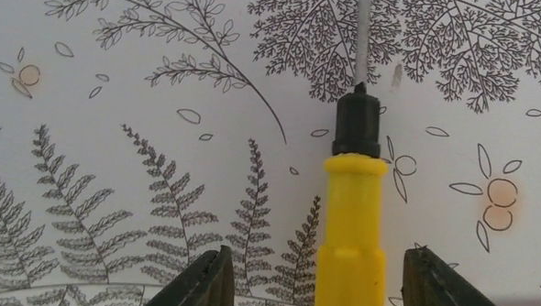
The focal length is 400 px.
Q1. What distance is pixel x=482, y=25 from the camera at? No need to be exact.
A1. 0.13 meters

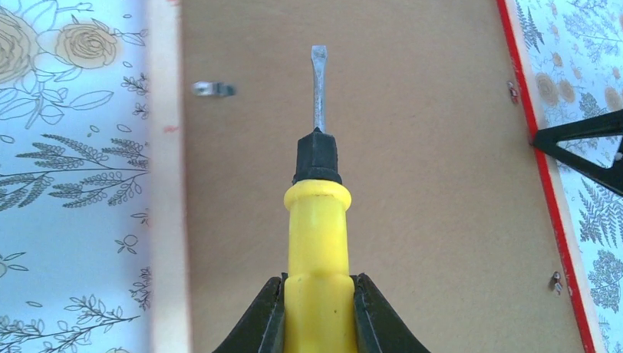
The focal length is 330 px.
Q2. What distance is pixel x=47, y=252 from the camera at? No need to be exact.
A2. 0.15 meters

